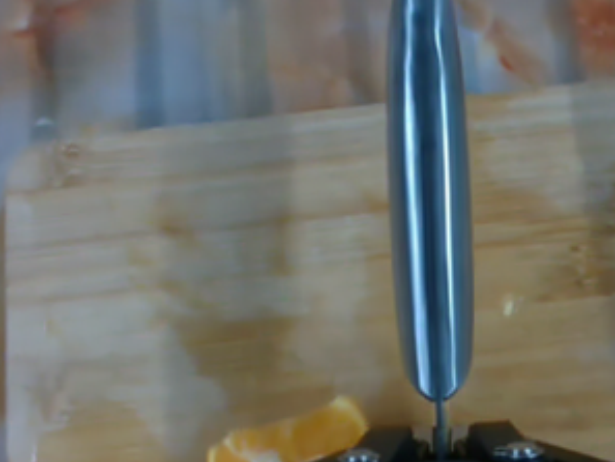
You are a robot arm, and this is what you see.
- the point at (512, 390)-to-point at (321, 77) depth gap: 5.3 centimeters
- the point at (440, 216)-to-point at (1, 291) depth gap: 19.6 centimeters
- the point at (413, 193)-to-point at (123, 50) depth gap: 20.9 centimeters
- the point at (170, 255) distance from viewpoint: 33.0 centimeters
- the point at (512, 390) to the point at (413, 193) straight line: 16.1 centimeters
